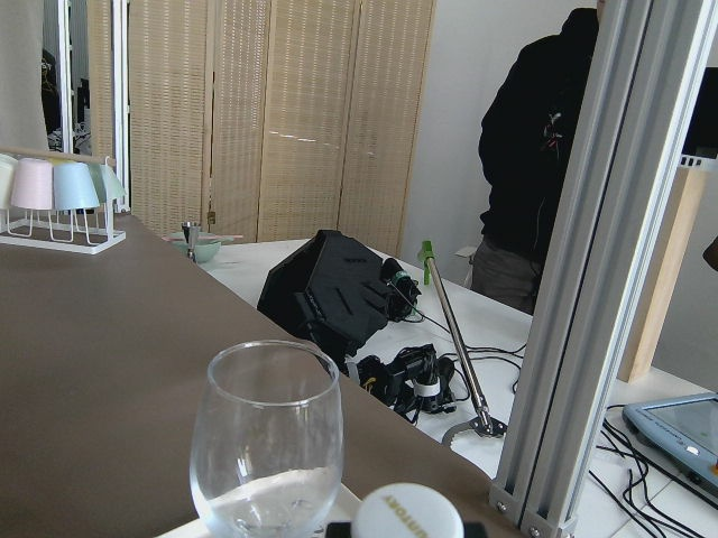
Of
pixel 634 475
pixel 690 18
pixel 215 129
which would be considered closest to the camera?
pixel 690 18

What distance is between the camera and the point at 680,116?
33.3 cm

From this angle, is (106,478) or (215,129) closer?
(106,478)

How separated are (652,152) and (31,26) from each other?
182.6cm

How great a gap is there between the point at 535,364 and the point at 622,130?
7.28 inches

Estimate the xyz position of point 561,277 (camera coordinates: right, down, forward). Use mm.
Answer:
(153, 8, 395)

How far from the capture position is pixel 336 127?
231.6 cm

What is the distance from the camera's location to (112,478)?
0.44m

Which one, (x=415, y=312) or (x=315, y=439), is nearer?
(x=315, y=439)

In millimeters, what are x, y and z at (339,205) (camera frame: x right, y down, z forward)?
(-99, -291, 2441)

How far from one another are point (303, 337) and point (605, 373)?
49.7 centimetres

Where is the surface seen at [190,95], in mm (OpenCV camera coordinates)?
(-569, -574, 1734)

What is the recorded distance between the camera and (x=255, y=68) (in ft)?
6.57

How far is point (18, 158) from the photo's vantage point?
1005 millimetres

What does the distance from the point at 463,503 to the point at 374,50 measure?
2.18 m

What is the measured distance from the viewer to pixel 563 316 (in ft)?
1.28

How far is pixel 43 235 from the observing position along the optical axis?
104.5 centimetres

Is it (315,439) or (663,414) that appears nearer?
(315,439)

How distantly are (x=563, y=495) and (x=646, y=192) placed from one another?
9.32 inches

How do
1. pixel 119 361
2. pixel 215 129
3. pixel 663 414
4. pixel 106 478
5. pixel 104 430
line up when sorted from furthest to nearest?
pixel 215 129
pixel 663 414
pixel 119 361
pixel 104 430
pixel 106 478

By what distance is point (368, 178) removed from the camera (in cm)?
248.3

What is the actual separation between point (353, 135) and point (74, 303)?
69.85 inches

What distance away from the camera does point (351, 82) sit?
2.29 m
